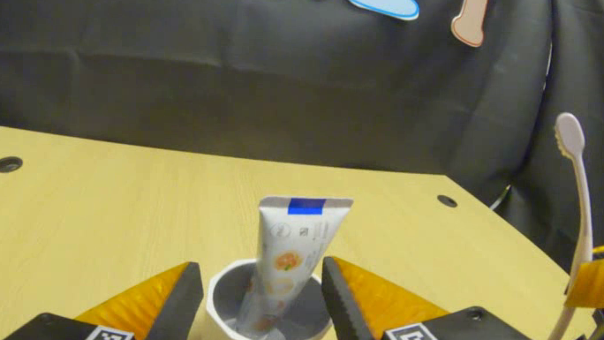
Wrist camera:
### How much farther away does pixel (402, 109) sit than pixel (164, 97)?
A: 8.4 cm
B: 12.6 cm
B

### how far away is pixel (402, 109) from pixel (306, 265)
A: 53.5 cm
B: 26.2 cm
A

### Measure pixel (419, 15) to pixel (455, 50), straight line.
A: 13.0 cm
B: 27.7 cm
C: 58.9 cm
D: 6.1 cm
A

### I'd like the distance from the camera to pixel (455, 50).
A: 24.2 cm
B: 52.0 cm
B

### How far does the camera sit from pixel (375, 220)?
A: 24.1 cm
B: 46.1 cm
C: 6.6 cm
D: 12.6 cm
B

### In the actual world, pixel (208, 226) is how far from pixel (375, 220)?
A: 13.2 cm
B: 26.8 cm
B

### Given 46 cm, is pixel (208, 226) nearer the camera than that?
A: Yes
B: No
A

